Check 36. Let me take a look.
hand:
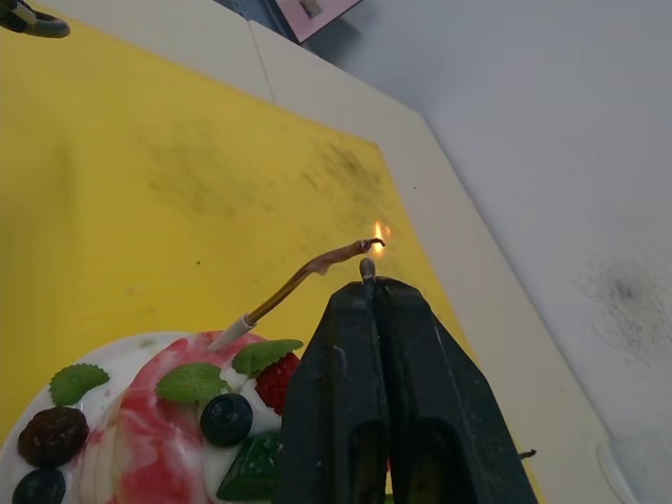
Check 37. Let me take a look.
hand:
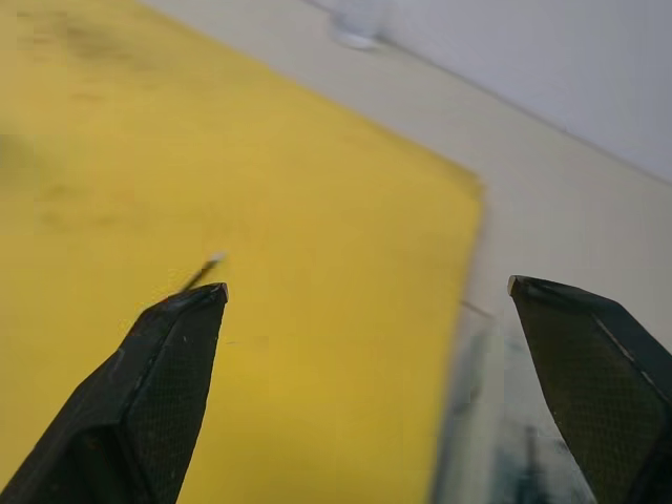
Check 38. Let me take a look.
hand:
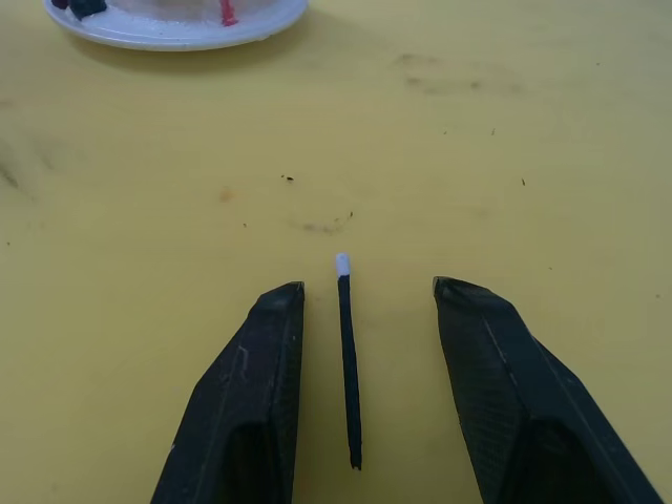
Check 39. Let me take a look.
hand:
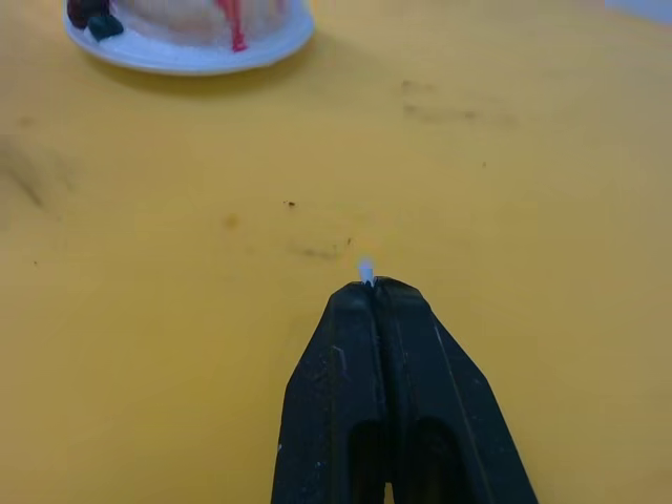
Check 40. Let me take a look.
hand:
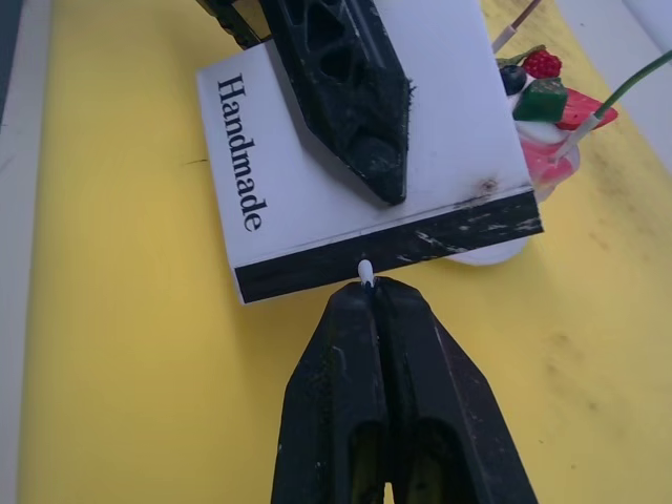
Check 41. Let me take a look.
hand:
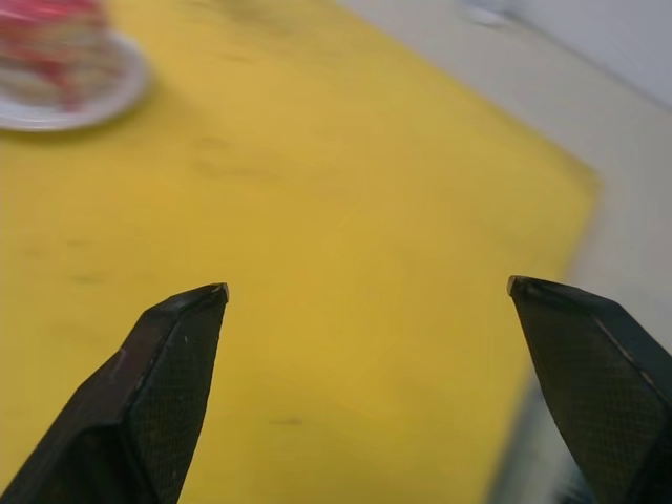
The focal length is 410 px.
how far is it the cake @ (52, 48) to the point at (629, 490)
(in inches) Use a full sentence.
Between the cake @ (52, 48) and the point at (629, 490), the distance is 11.8 inches.

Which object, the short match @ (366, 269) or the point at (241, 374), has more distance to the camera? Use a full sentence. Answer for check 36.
Of the short match @ (366, 269) and the point at (241, 374), the one sitting further away is the point at (241, 374).

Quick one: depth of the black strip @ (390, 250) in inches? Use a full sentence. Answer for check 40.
The estimated depth of the black strip @ (390, 250) from the camera is 4.3 inches.

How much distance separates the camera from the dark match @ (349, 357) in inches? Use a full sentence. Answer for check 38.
The picture puts the dark match @ (349, 357) at a depth of 3.7 inches.

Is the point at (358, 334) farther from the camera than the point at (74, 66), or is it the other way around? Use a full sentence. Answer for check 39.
Looking at the point at (358, 334) and the point at (74, 66), the one further back is the point at (74, 66).

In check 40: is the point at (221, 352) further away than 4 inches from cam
yes

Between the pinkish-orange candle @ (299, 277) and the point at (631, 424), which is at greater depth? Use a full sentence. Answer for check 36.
Of the pinkish-orange candle @ (299, 277) and the point at (631, 424), the one with the larger depth is the point at (631, 424).

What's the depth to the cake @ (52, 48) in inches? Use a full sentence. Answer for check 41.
The picture puts the cake @ (52, 48) at a depth of 8.9 inches.

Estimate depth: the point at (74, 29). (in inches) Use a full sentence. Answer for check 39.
From where the picture was taken, the point at (74, 29) is about 7.5 inches away.

